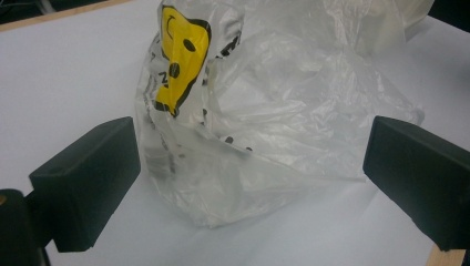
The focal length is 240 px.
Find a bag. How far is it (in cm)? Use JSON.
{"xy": [261, 128], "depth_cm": 20.7}
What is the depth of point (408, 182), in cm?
7.2
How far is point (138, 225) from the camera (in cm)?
19.5
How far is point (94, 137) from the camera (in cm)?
7.2
